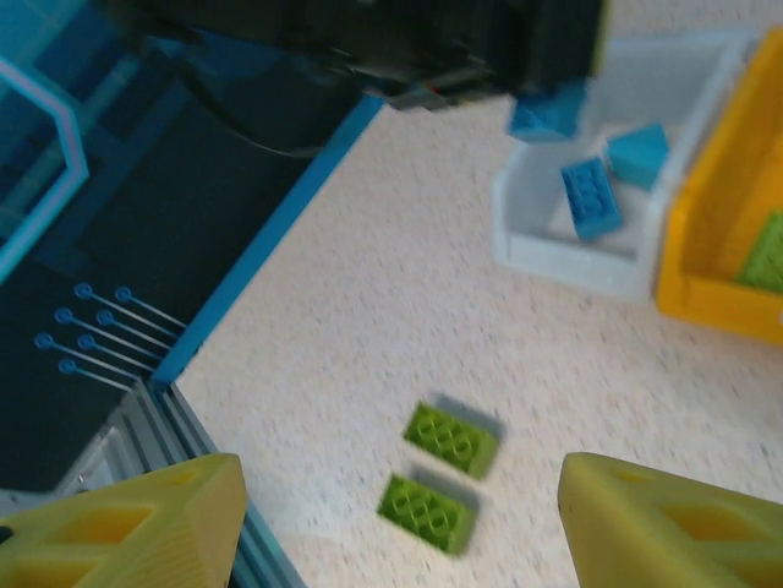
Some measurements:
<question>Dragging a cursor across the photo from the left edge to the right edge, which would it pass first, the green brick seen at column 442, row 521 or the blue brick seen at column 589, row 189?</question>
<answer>the green brick</answer>
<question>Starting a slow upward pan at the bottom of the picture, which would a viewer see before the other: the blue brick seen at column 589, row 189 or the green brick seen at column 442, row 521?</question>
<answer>the green brick</answer>
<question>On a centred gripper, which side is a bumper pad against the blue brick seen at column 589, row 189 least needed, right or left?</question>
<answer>left</answer>
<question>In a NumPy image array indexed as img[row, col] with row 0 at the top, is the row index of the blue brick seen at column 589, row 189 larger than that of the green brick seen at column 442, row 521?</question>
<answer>no</answer>
